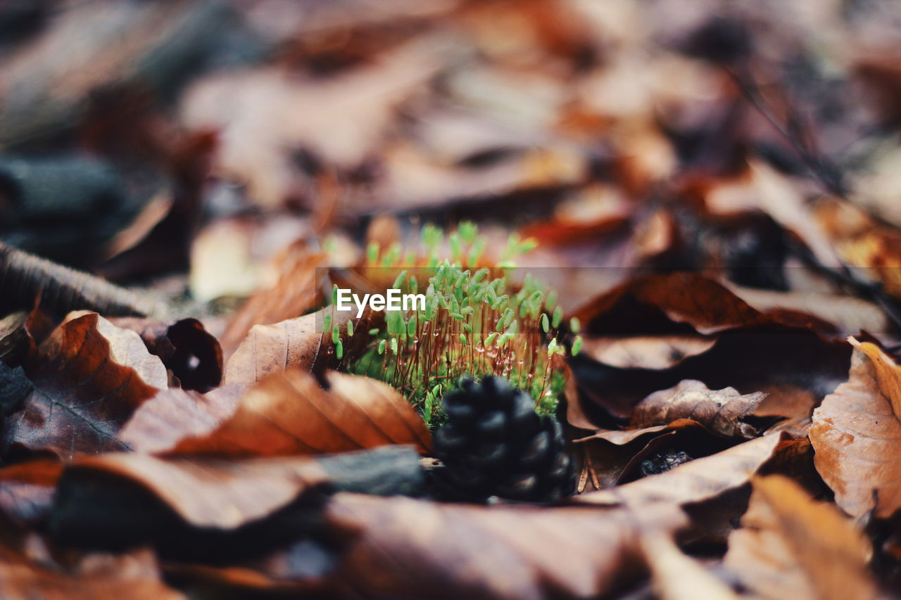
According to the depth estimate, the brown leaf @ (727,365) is 0.13 m from the camera.
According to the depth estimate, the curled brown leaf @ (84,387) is 0.11 m from the camera.
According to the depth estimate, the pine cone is 0.10 m from the camera.
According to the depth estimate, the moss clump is 0.12 m from the camera.
